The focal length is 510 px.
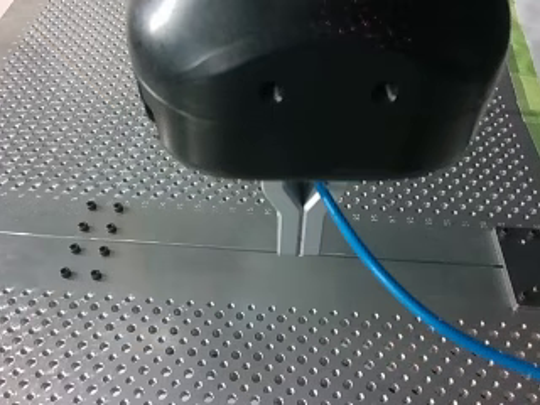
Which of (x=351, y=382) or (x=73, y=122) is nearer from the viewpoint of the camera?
(x=351, y=382)

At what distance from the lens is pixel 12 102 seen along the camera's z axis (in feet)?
2.265

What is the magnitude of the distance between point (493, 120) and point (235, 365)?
1.581 feet

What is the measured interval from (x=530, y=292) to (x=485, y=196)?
0.134 m

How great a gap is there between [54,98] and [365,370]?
1.754 feet

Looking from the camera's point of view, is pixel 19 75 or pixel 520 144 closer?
pixel 520 144

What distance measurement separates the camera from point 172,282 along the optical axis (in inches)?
20.02

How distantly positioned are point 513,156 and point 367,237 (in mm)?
241

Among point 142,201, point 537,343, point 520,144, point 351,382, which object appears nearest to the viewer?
point 351,382

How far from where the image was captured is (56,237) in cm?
54.1

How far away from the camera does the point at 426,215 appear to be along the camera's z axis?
1.903 feet

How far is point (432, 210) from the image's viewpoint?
58.6 centimetres

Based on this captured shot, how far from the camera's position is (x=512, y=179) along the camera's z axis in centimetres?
62.2

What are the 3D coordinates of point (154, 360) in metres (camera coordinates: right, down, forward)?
(-0.104, 0.142, 0.455)

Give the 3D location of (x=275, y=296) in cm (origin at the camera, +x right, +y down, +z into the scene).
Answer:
(0.6, 9.2, 50.2)

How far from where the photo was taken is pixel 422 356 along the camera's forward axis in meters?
0.469

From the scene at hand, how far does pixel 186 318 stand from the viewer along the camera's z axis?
1.583ft

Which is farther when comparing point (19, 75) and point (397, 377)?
point (19, 75)

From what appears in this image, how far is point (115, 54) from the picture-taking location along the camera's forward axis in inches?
30.48

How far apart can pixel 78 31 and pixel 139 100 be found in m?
0.213

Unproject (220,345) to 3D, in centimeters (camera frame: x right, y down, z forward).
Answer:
(-4.6, 13.1, 46.6)

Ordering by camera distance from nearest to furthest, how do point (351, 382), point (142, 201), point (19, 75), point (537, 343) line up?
point (351, 382)
point (537, 343)
point (142, 201)
point (19, 75)

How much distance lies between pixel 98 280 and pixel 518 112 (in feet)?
1.913
